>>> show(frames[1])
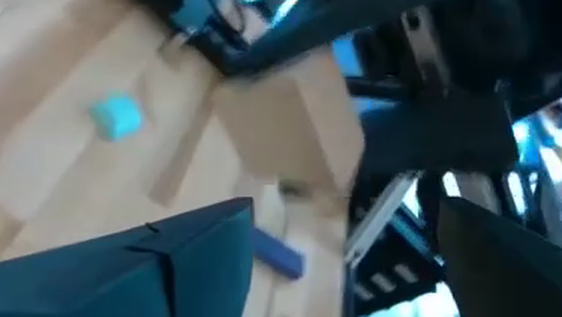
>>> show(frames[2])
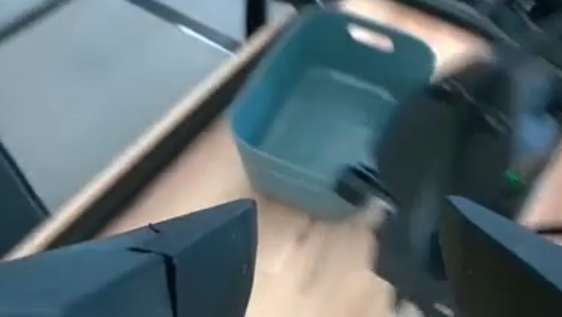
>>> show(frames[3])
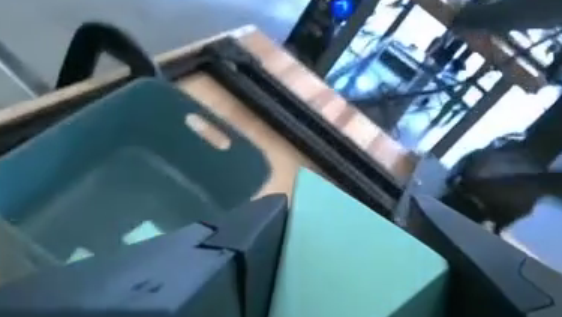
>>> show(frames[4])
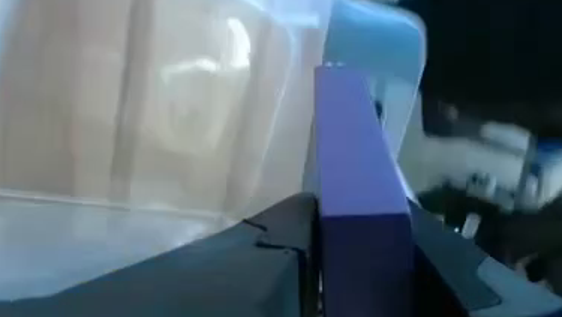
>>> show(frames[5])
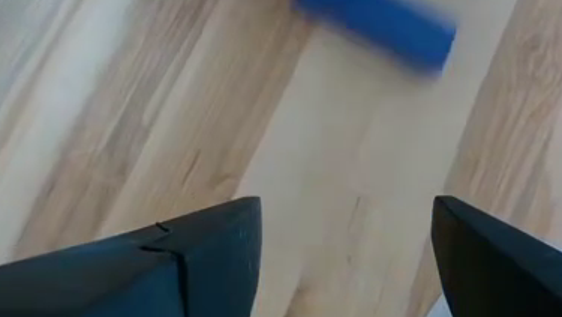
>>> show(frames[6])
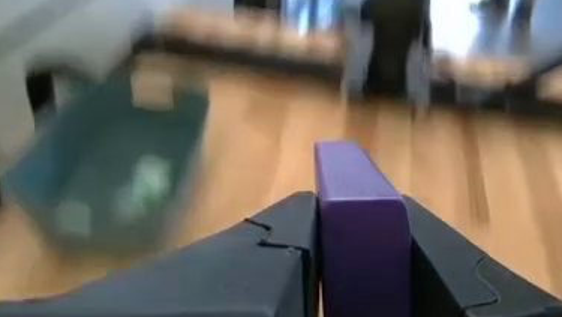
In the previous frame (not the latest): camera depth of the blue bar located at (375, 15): 22 cm
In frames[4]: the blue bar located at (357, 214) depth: 8 cm
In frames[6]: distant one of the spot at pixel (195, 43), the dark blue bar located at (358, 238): the spot at pixel (195, 43)
